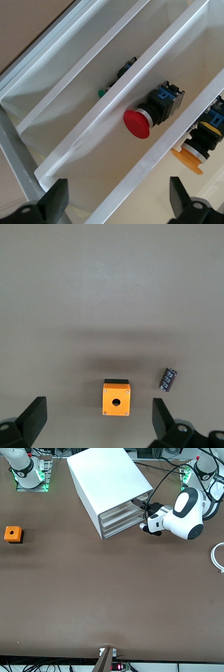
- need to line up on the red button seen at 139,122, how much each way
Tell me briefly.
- 19 millimeters right and 49 millimeters up to line up with the red button seen at 139,122.
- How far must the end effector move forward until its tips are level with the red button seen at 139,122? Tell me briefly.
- The red button seen at 139,122 is 42 millimeters ahead.
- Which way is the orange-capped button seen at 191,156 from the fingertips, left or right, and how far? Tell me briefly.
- 73 millimeters right, more or less.
